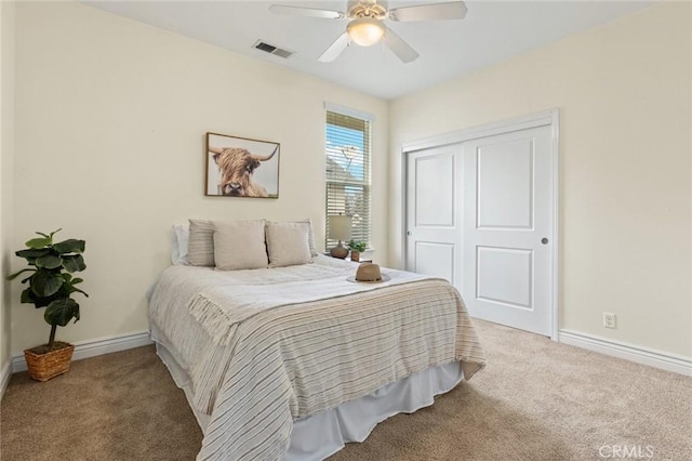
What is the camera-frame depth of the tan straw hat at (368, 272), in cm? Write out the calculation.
Edge pixels: (346, 278), (390, 278)
Real span across the view ≈ 27.0 cm
Span in pixels = 390 - 346 = 44 px
Focal length ≈ 340 px
Distance = focal length * real span / span in pixels = 340 * 27.0 / 44 = 208.6 cm
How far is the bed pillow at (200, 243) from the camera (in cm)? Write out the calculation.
Edge pixels: (200, 219), (200, 266)
Real span across the view ≈ 39.1 cm
Span in pixels = 266 - 219 = 47 px
Distance = focal length * real span / span in pixels = 340 * 39.1 / 47 = 282.9 cm
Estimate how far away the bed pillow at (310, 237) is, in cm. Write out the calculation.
Edge pixels: (303, 219), (318, 255)
Real span across the view ≈ 38.0 cm
Span in pixels = sqrt((318 - 303)^2 + (255 - 219)^2) = 39 px
Distance = focal length * real span / span in pixels = 340 * 38.0 / 39 = 331.3 cm
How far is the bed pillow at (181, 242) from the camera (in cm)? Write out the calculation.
Edge pixels: (180, 224), (180, 264)
Real span across the view ≈ 34.3 cm
Span in pixels = 264 - 224 = 40 px
Distance = focal length * real span / span in pixels = 340 * 34.3 / 40 = 291.5 cm
